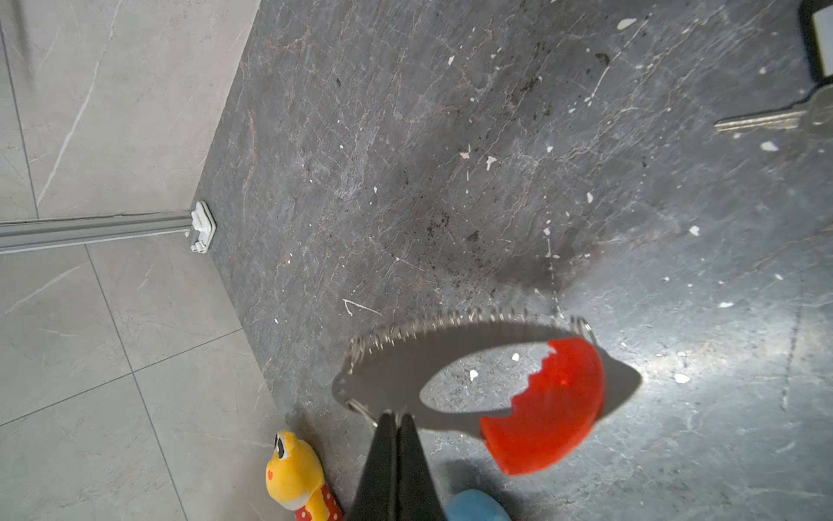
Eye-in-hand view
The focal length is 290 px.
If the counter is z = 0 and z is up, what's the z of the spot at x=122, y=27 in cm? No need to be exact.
Its height is 12 centimetres.

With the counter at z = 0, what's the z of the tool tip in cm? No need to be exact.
The drop is 20 centimetres.

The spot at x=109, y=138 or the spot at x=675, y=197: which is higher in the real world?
It's the spot at x=109, y=138.

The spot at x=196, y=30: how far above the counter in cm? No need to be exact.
It's 5 centimetres up.

